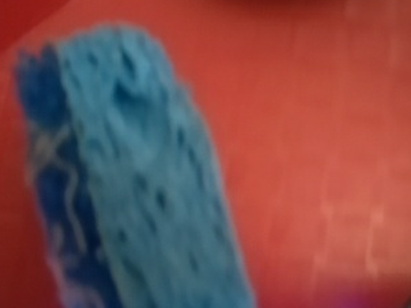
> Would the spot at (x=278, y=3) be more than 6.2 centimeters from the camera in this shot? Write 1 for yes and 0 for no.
1
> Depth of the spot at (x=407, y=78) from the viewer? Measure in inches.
The depth is 3 inches.
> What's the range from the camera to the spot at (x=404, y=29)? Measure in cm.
It's 8 centimeters away.
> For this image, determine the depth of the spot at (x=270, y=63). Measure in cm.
Depth: 8 centimeters.
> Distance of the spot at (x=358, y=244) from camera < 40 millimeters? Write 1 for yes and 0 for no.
0
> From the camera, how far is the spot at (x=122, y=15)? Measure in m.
Roughly 0.08 meters.
